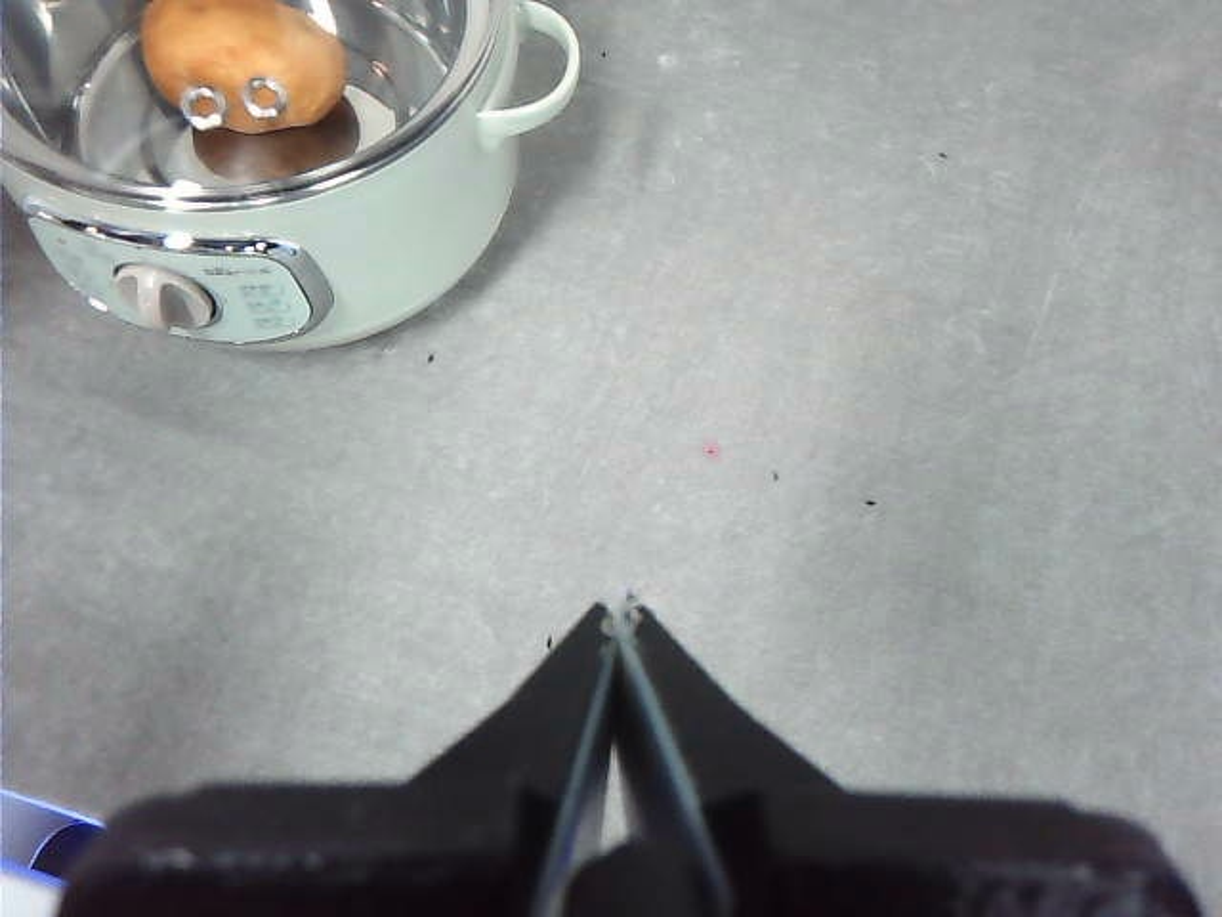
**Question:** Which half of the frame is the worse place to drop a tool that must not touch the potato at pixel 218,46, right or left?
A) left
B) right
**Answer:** A

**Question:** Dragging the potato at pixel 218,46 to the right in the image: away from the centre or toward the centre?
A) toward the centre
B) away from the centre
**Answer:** A

